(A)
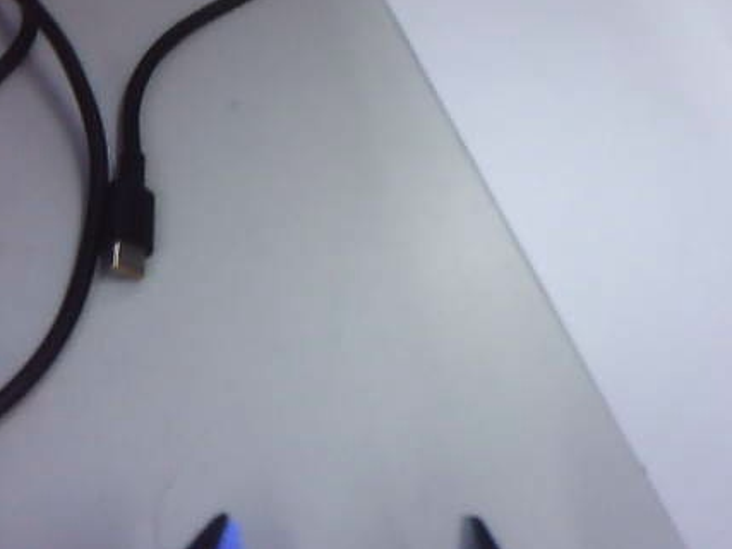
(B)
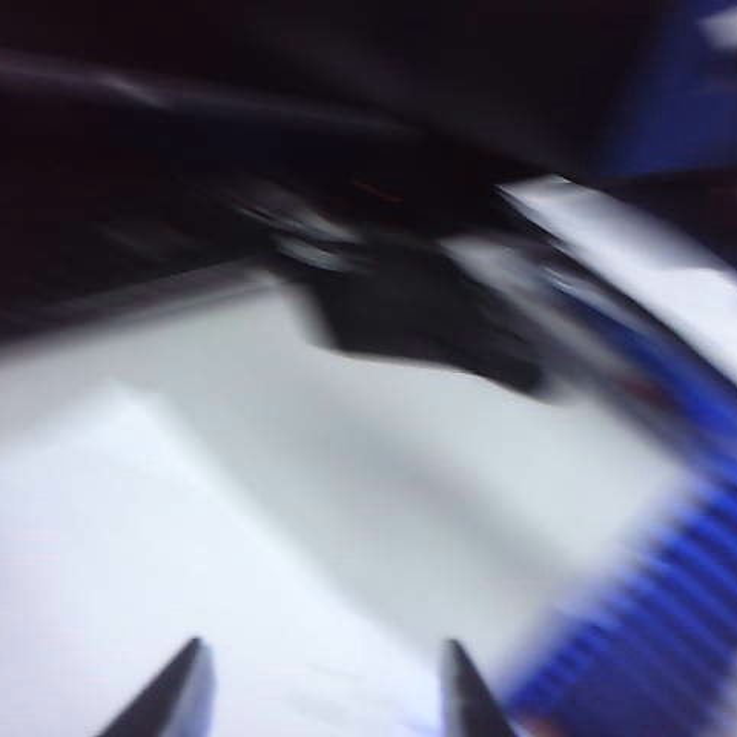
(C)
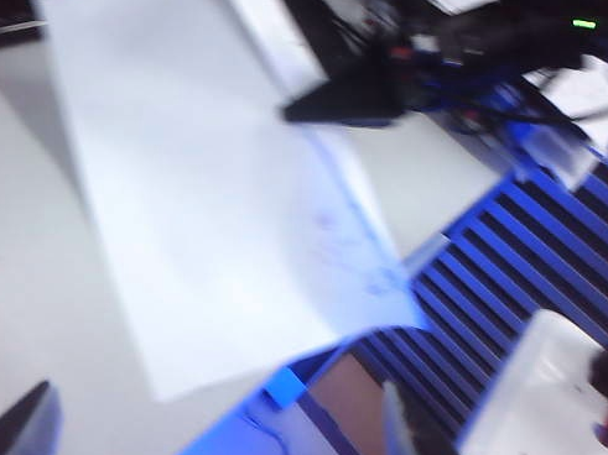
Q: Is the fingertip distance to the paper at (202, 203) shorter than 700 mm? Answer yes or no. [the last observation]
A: Yes
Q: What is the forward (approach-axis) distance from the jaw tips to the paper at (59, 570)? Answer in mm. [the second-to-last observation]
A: Roughly 185 mm ahead of the tips.
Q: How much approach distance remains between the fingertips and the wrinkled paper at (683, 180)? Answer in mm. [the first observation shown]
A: Looks like 129 mm.
